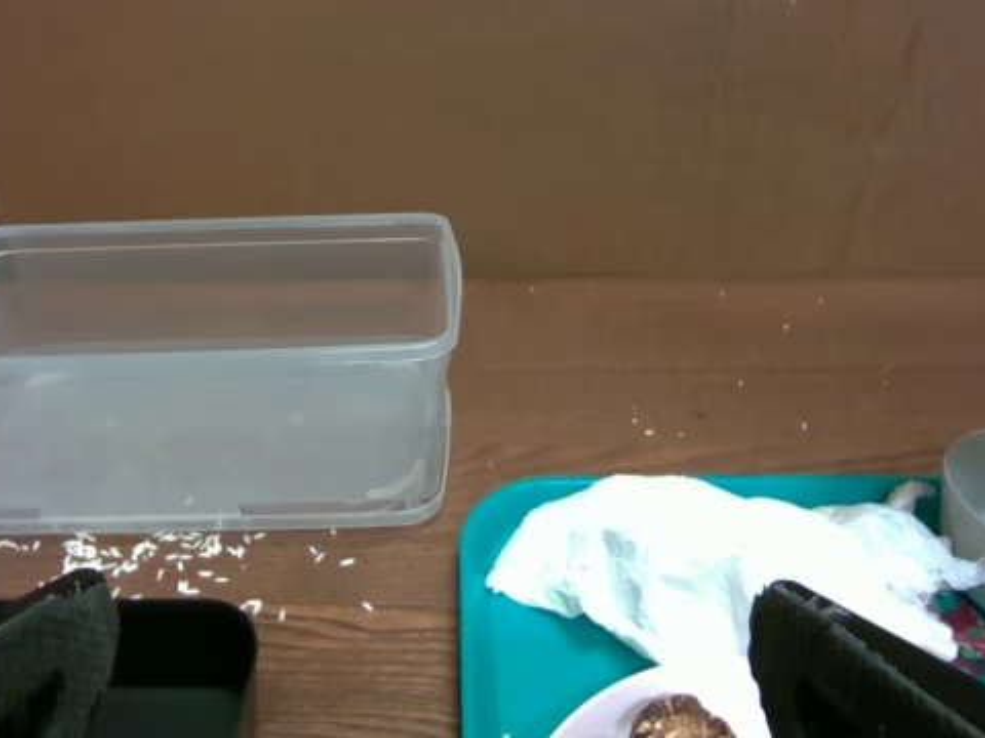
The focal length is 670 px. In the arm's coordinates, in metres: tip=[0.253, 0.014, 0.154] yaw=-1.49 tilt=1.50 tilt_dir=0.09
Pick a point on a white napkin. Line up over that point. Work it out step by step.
White napkin: at (651, 554)
Spot straight below the gripper: below the picture
Gap right in the picture ~ 0.083 m
Gap up in the picture ~ 0.127 m
Picture right, in the arm's axes = (cos(yaw), sin(yaw)) = (cos(-1.49), sin(-1.49)) = (0.081, -0.997)
Picture up, in the arm's axes = (-sin(yaw), cos(yaw)) = (0.997, 0.081)
Move = gap right * picture right + gap up * picture up = 0.083 * (0.081, -0.997) + 0.127 * (0.997, 0.081) = (0.133, -0.072) m
New position = tip + move = (0.253, 0.014) + (0.133, -0.072) = (0.386, -0.058) m
Length of the move = sqrt(0.133**2 + (-0.072)**2) = 0.151 m
Lined up before moving (within 0.02 m)? 0.151 >= 0.02, so no
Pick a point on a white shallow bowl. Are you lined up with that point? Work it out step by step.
White shallow bowl: at (715, 679)
Spot straight below the gripper: below the picture
Gap right in the picture ~ 0.100 m
Gap up in the picture ~ 0.087 m
Picture right, in the arm's axes = (cos(yaw), sin(yaw)) = (cos(-1.49), sin(-1.49)) = (0.081, -0.997)
Picture up, in the arm's axes = (-sin(yaw), cos(yaw)) = (0.997, 0.081)
Move = gap right * picture right + gap up * picture up = 0.100 * (0.081, -0.997) + 0.087 * (0.997, 0.081) = (0.095, -0.093) m
New position = tip + move = (0.253, 0.014) + (0.095, -0.093) = (0.348, -0.079) m
Length of the move = sqrt(0.095**2 + (-0.093)**2) = 0.133 m
Lined up (within 0.02 m)? 0.133 >= 0.02, so no
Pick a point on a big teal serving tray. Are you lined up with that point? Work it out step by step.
Big teal serving tray: at (542, 659)
Spot straight below the gripper: below the picture
Gap right in the picture ~ 0.041 m
Gap up in the picture ~ 0.109 m
Picture right, in the arm's axes = (cos(yaw), sin(yaw)) = (cos(-1.49), sin(-1.49)) = (0.081, -0.997)
Picture up, in the arm's axes = (-sin(yaw), cos(yaw)) = (0.997, 0.081)
Move = gap right * picture right + gap up * picture up = 0.041 * (0.081, -0.997) + 0.109 * (0.997, 0.081) = (0.112, -0.032) m
New position = tip + move = (0.253, 0.014) + (0.112, -0.032) = (0.365, -0.018) m
Length of the move = sqrt(0.112**2 + (-0.032)**2) = 0.116 m
Lined up (within 0.02 m)? 0.116 >= 0.02, so no
